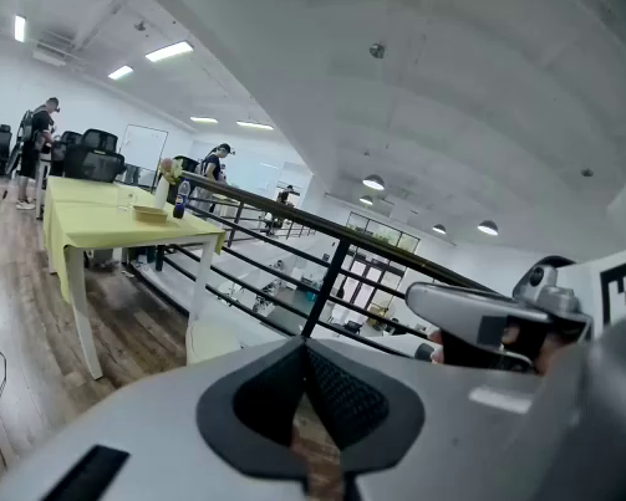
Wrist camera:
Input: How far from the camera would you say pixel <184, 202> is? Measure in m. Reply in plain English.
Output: Pixel <184, 202> appears at a camera distance of 0.90 m.
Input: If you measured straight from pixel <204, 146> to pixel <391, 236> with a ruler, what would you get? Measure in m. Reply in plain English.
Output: The vector from pixel <204, 146> to pixel <391, 236> has a length of 7.92 m.
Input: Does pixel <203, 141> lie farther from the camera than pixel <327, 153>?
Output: Yes
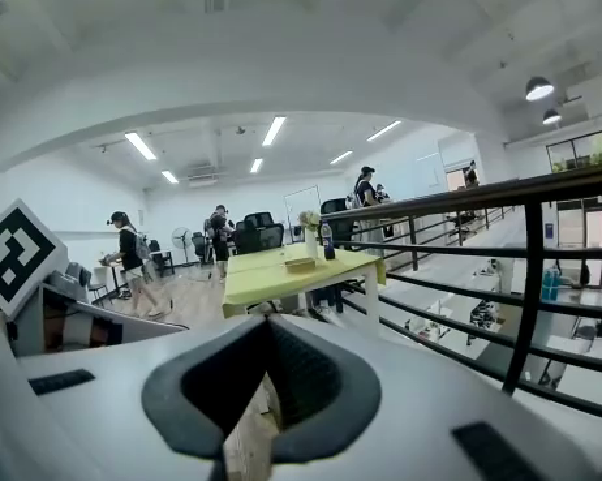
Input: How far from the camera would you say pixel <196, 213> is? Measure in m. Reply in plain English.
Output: Pixel <196, 213> appears at a camera distance of 5.03 m.
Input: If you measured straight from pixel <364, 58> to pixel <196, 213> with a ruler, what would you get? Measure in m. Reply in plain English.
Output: The vector from pixel <364, 58> to pixel <196, 213> has a length of 5.22 m.
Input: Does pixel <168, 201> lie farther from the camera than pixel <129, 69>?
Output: Yes
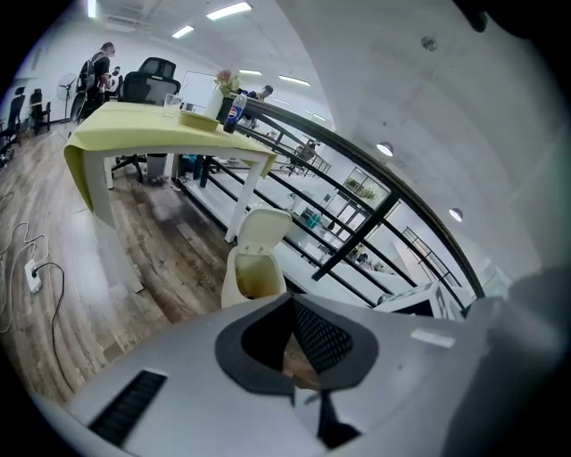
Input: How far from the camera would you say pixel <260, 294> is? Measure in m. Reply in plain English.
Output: Pixel <260, 294> appears at a camera distance of 0.73 m.
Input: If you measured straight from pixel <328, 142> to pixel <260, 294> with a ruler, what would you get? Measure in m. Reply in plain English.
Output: The vector from pixel <328, 142> to pixel <260, 294> has a length of 0.96 m.
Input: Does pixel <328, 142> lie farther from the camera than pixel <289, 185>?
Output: No
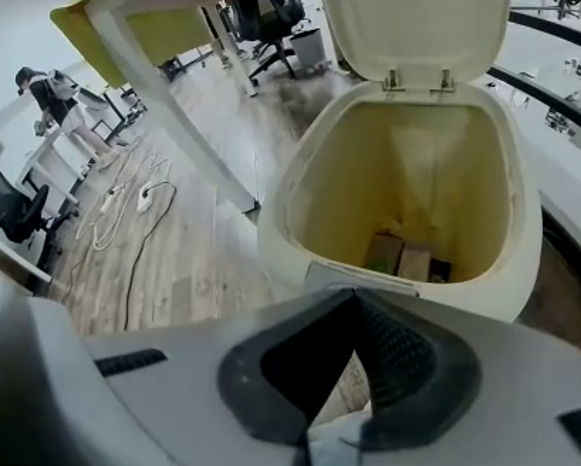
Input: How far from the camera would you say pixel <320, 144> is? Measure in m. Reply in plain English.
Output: Pixel <320, 144> appears at a camera distance of 0.21 m.
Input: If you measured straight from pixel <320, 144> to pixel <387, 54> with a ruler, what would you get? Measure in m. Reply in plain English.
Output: The vector from pixel <320, 144> to pixel <387, 54> has a length of 0.14 m.
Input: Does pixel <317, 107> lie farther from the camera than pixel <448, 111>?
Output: Yes
